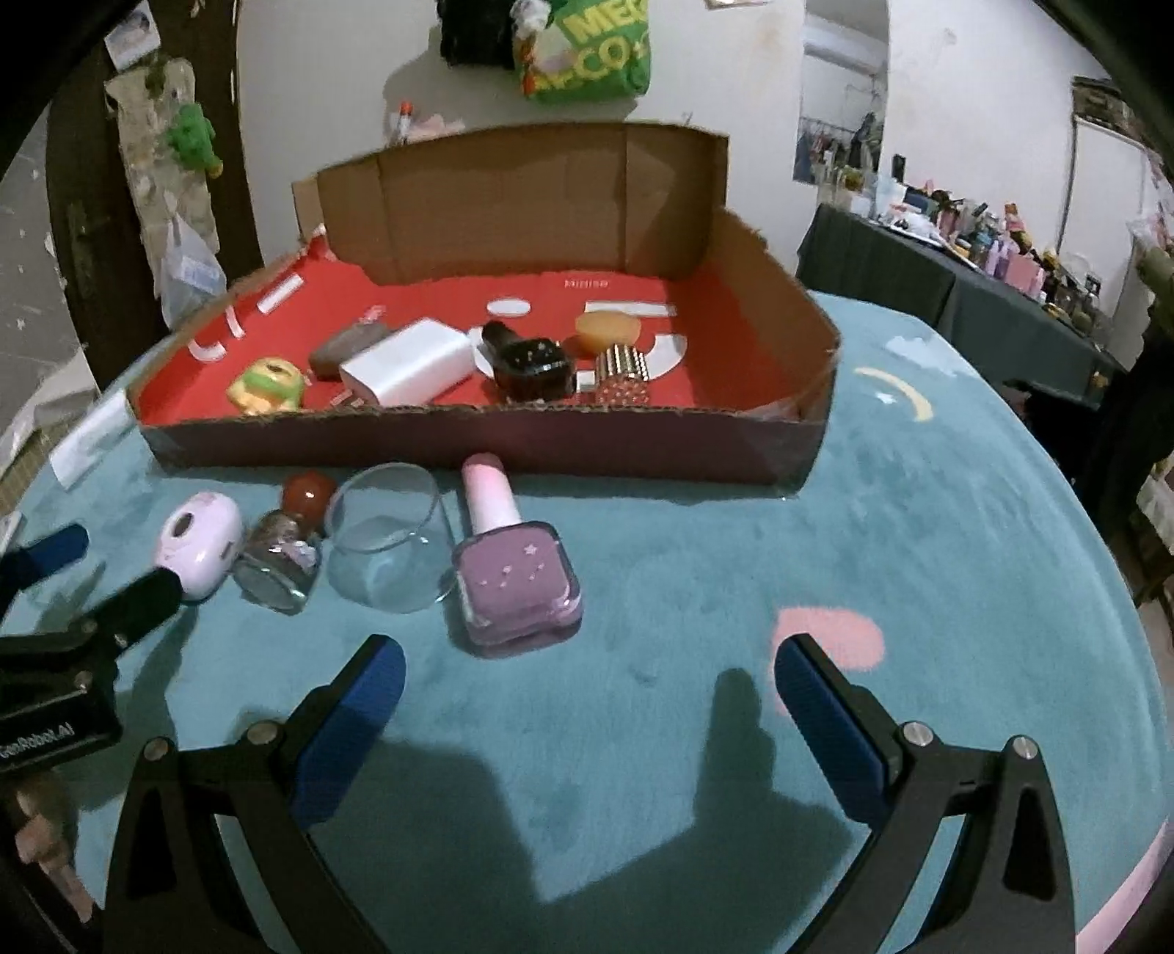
Let's figure out how wide the purple nail polish bottle is.
[A] 6 centimetres [B] 3 centimetres
B
Please compare the box located at (569,213) and the purple nail polish bottle and say which is nearer to the camera.
[A] the box [B] the purple nail polish bottle
B
